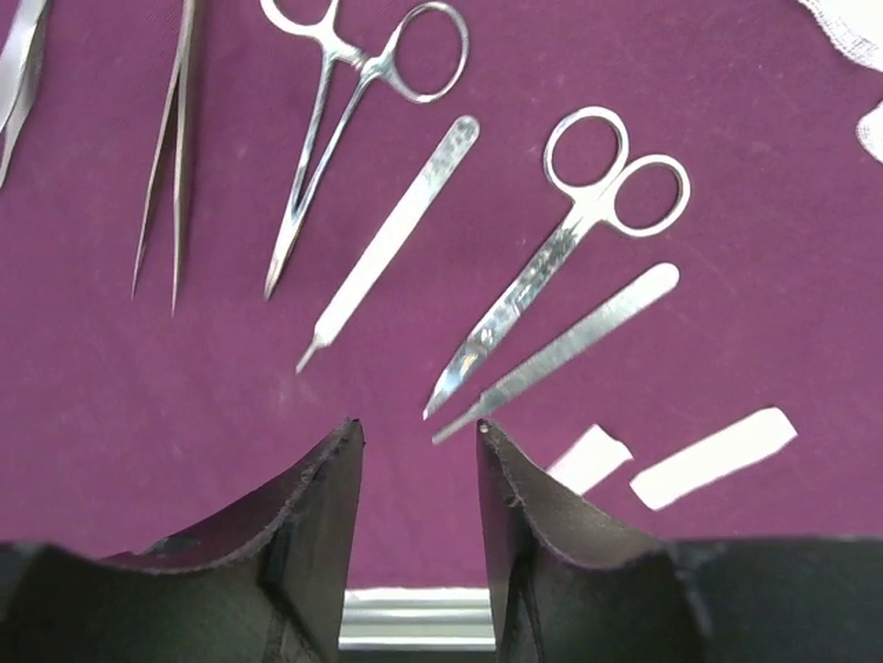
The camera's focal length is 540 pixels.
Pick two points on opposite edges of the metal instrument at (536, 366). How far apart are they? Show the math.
Physical size ≈ 12.4 cm
Edge pixels: (432, 439), (676, 268)
Size in pixels = √((676 - 432)² + (439 - 268)²) = 298 px
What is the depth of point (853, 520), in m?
0.245
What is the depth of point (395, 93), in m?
0.171
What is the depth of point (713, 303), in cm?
19.7
